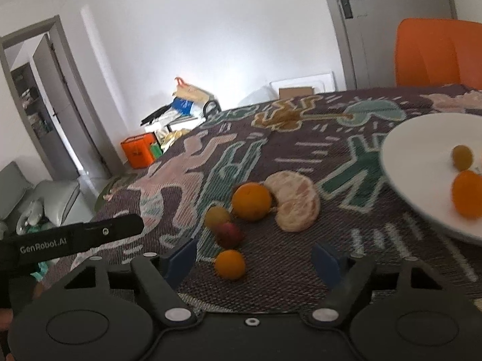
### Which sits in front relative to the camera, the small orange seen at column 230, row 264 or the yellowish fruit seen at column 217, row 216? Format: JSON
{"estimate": "small orange"}

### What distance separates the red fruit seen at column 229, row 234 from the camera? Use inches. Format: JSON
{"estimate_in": 8.6}

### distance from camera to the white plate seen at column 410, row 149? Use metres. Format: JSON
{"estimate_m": 0.225}

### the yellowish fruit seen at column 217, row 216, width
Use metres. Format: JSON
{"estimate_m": 0.027}

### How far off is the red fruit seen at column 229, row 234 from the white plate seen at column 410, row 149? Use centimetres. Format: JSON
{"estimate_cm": 20.4}

